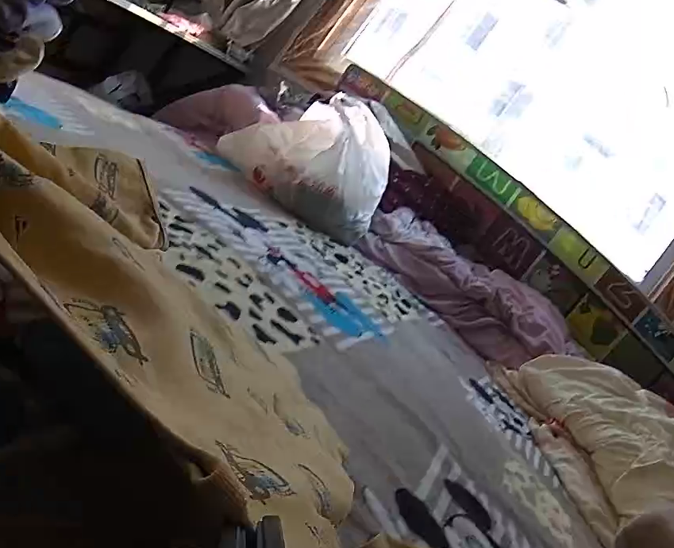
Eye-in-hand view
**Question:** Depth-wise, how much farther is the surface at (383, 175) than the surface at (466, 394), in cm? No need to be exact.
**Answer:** 44 centimeters.

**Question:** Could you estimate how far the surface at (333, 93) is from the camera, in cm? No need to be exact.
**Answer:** 189 centimeters.

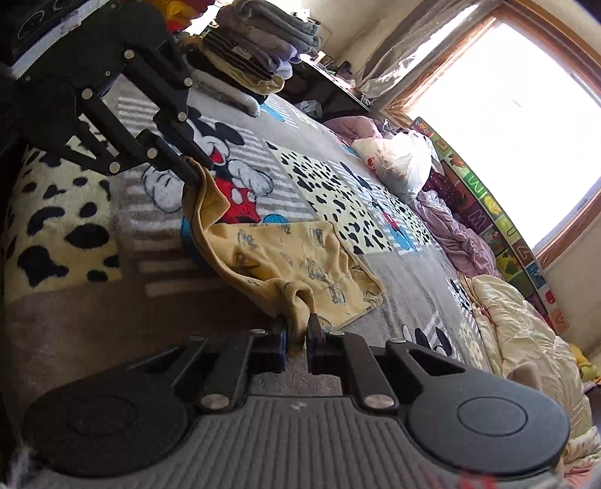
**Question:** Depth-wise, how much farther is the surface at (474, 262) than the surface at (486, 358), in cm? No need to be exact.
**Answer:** 50 centimeters.

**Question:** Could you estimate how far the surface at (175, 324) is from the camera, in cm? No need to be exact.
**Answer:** 19 centimeters.

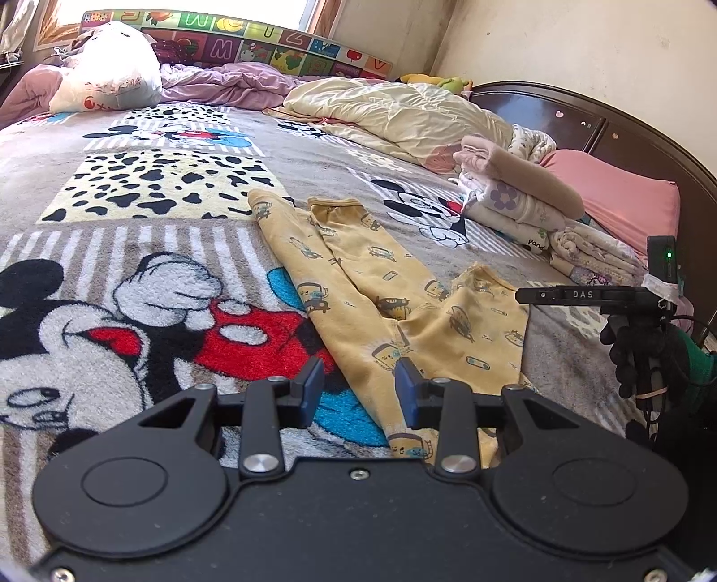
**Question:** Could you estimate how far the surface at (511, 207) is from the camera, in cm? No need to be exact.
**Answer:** 56 centimeters.

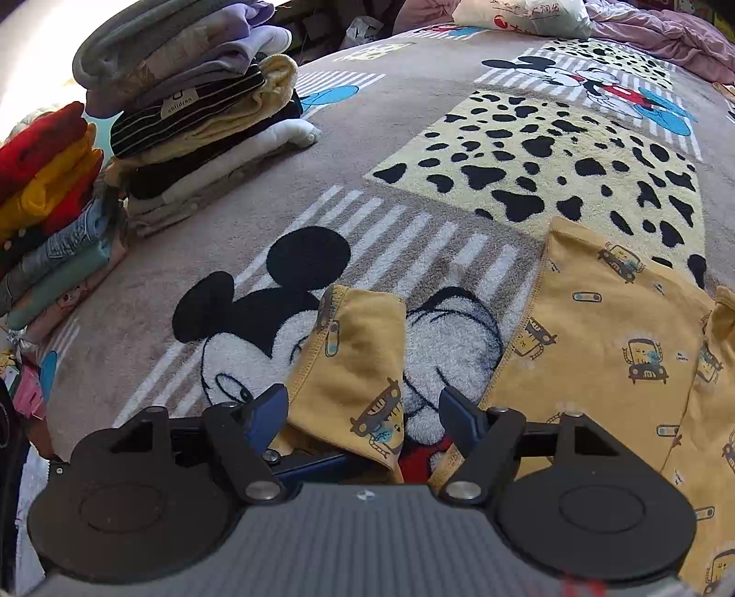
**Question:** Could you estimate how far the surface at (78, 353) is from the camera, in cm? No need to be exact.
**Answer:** 27 centimeters.

